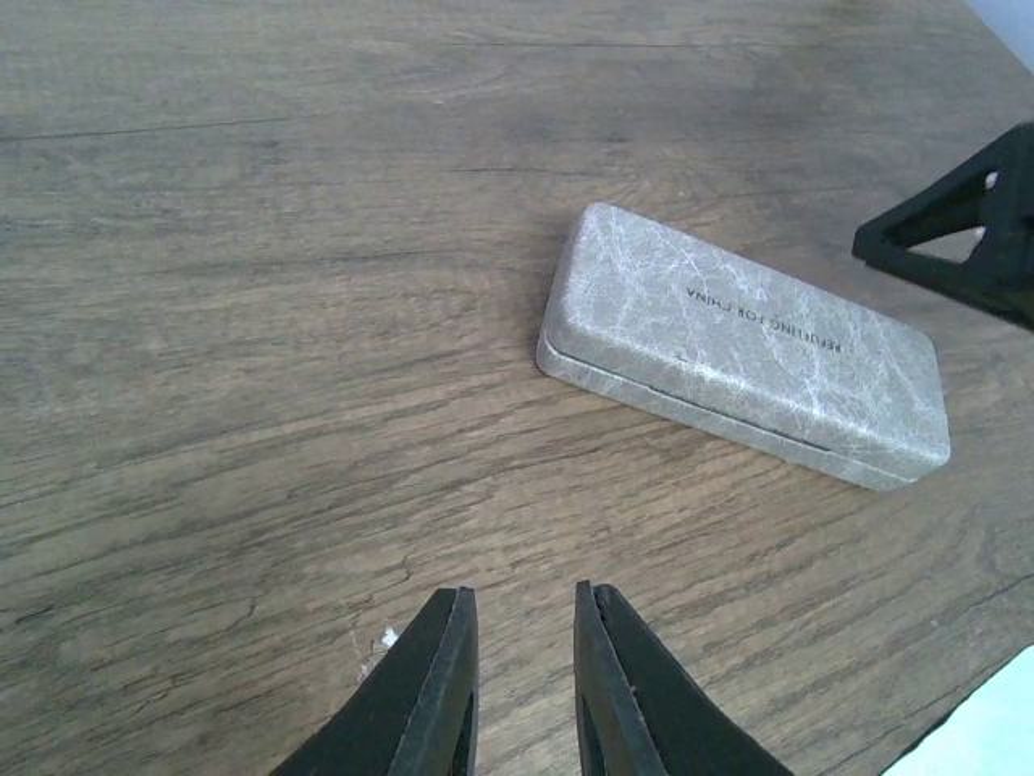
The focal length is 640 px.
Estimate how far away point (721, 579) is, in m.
0.23
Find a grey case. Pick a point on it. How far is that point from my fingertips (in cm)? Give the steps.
Where the fingertips would meet: pixel (527, 624), depth ≈ 9.5 cm
Grey case: pixel (743, 345), depth ≈ 23.3 cm
Ahead = object depth - fingertip depth = 23.3 - 9.5 = 13.8 cm
Right of the fingertips ≈ 8.0 cm
Down from the fingertips ≈ -5.2 cm
Straight-line distance = √(ahead² + right² + down²) = √(13.8² + 8.0² + (-5.2)²) = 16.8 cm
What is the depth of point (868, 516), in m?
0.26
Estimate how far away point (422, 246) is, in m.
0.26
